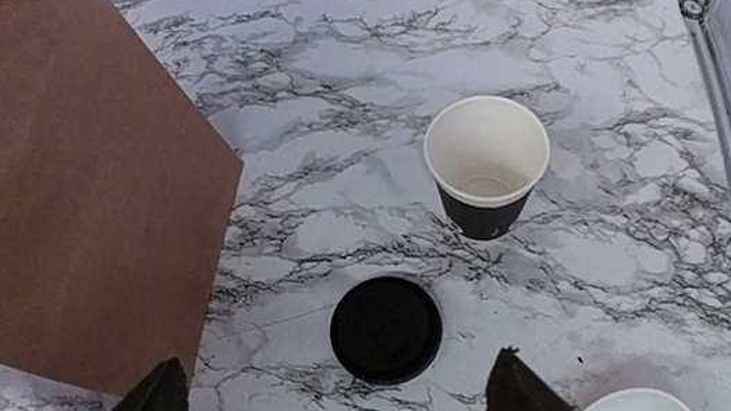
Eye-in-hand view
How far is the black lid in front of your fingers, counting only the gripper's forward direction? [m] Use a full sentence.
In the pointing direction, the distance still to close between the jaws and the black lid is 0.196 meters.
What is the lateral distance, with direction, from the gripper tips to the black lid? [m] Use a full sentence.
I need to move sideways to line up with the black lid, and the move is 0.041 meters right.
